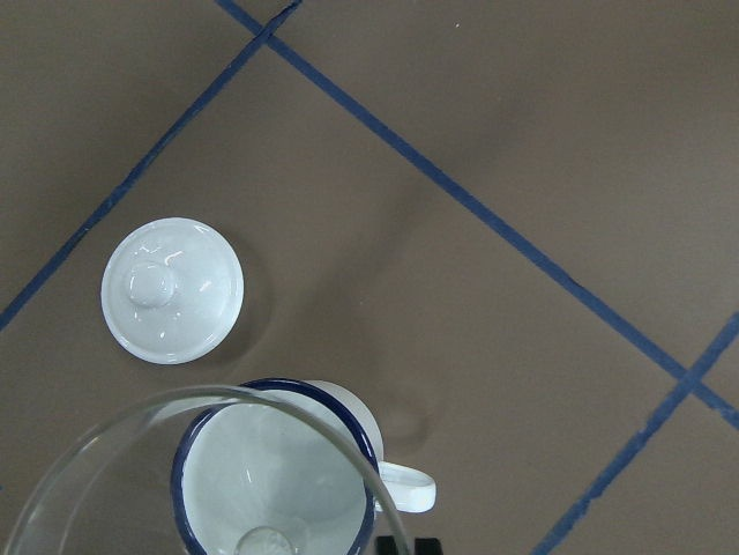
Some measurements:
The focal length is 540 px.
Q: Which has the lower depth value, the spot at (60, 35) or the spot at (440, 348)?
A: the spot at (440, 348)
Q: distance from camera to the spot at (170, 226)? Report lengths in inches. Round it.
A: 15 inches
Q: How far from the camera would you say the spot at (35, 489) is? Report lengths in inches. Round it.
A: 15 inches
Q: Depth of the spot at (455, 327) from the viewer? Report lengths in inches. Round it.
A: 14 inches
